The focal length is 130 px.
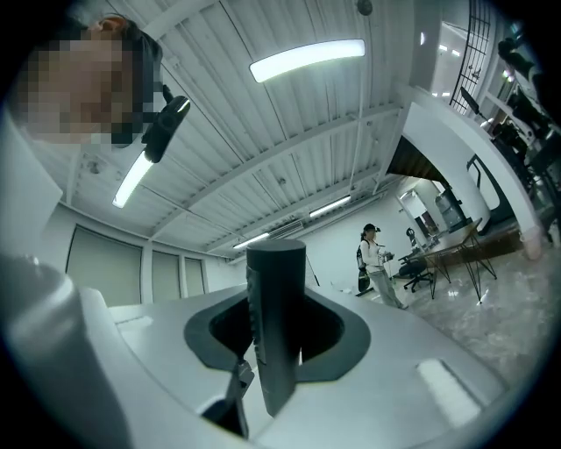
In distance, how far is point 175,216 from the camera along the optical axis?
6.961 ft

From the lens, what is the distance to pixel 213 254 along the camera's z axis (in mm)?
4005

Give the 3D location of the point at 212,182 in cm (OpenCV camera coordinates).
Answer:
(-113.4, -61.7, 202.2)

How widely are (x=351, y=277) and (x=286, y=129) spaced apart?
4159 mm

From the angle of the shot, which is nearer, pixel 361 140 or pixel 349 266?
pixel 361 140

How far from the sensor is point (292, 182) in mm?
2696

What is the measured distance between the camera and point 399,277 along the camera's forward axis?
9.695 feet

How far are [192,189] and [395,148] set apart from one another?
4.268m

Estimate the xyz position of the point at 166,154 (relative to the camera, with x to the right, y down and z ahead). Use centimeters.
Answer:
(-151.7, -86.9, 134.1)

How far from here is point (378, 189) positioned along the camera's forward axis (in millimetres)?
3800

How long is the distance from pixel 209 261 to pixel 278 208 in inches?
113.98

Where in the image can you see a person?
(372,255)

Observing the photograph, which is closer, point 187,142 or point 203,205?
point 187,142

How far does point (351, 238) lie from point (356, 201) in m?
1.251

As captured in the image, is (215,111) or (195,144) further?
(195,144)

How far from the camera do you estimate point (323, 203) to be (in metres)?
3.866

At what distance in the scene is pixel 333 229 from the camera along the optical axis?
4.292 metres

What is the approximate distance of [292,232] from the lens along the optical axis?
14.101 ft
